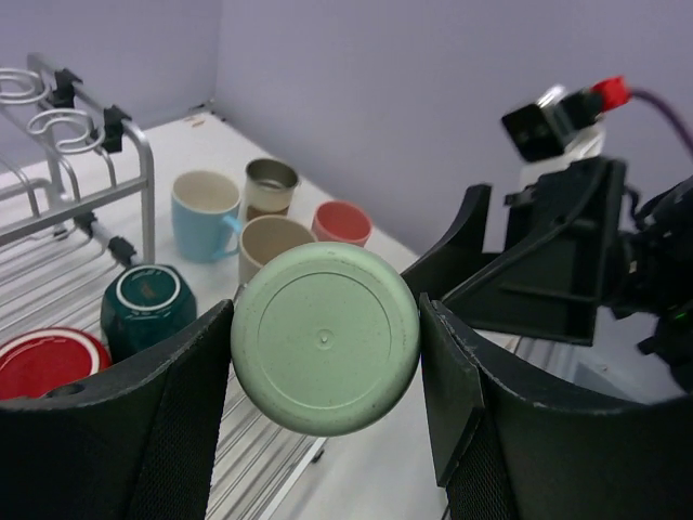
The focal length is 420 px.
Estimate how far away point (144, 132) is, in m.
0.73
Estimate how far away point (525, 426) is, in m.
0.06
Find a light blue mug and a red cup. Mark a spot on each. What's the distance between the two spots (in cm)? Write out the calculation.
Light blue mug: at (206, 197), depth ≈ 55.3 cm
Red cup: at (340, 221), depth ≈ 59.0 cm
Gap across the image ≈ 17.8 cm
Depth gap = 59.0 - 55.3 = 3.7 cm
Distance = √(gap across the image² + depth gap²) = √(17.8² + 3.7²) = 18.2 cm
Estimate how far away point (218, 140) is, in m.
0.78
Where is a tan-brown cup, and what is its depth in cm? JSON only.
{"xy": [267, 235], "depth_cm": 49.2}
